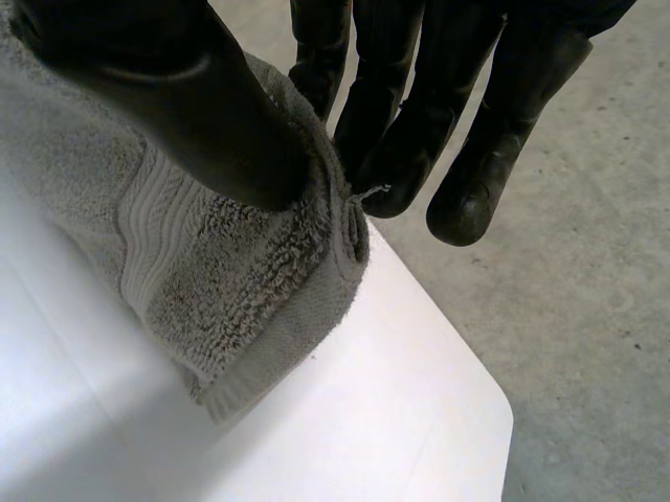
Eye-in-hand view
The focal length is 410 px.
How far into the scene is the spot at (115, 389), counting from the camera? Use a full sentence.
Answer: The spot at (115, 389) appears at a camera distance of 0.286 m.
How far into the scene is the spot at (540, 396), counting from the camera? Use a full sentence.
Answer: The spot at (540, 396) appears at a camera distance of 0.672 m.
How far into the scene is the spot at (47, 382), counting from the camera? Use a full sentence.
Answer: The spot at (47, 382) appears at a camera distance of 0.264 m.
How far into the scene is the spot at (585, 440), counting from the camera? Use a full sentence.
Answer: The spot at (585, 440) appears at a camera distance of 0.653 m.
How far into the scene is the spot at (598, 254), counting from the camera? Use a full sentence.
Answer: The spot at (598, 254) appears at a camera distance of 0.589 m.
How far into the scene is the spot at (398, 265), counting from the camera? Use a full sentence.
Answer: The spot at (398, 265) appears at a camera distance of 0.714 m.
